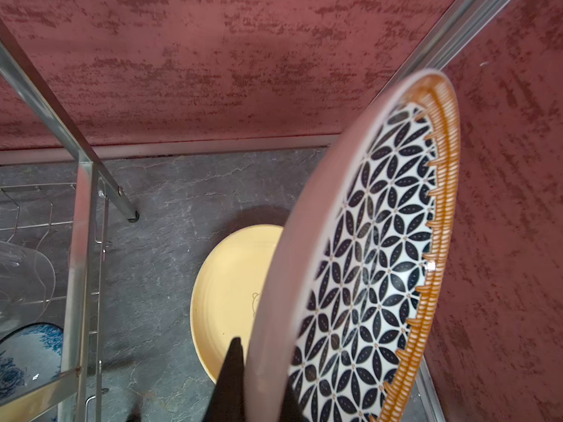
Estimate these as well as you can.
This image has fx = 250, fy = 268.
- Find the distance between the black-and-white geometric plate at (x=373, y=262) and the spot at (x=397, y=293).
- roughly 3 centimeters
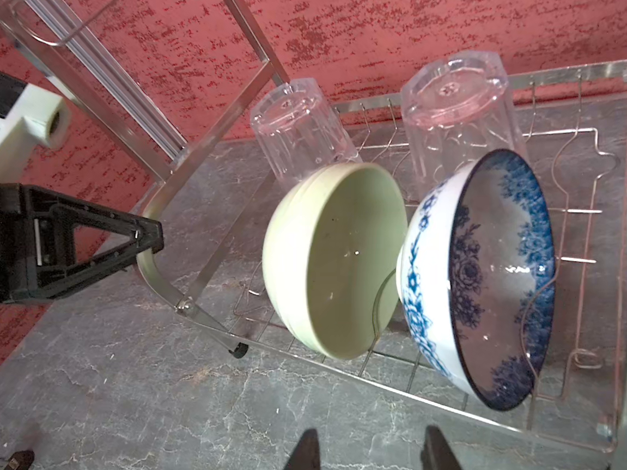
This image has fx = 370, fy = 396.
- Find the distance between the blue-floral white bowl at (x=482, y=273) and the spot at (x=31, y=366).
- roughly 61 centimeters
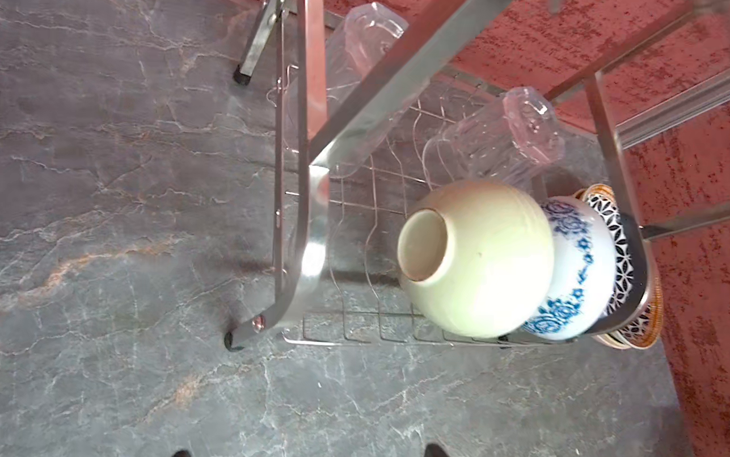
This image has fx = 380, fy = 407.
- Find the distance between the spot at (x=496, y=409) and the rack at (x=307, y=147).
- roughly 36 centimeters
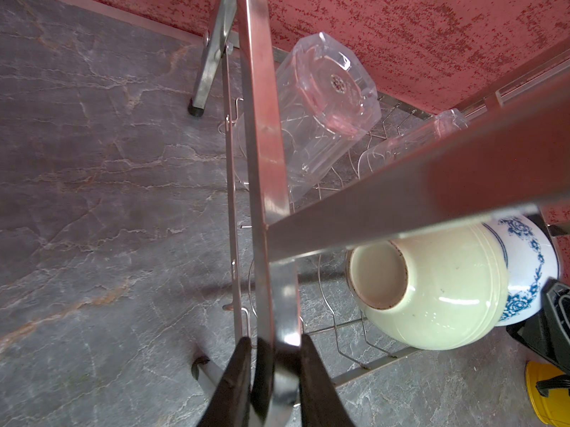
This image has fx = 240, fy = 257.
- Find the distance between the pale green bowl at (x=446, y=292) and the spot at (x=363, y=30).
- roughly 34 centimeters
